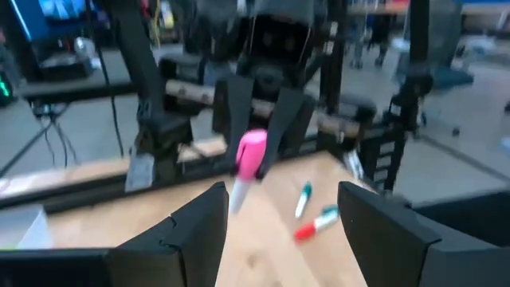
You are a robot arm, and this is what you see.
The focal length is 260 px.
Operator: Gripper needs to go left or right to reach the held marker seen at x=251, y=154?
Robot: left
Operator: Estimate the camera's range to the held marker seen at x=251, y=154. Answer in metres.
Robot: approximately 0.150 meters
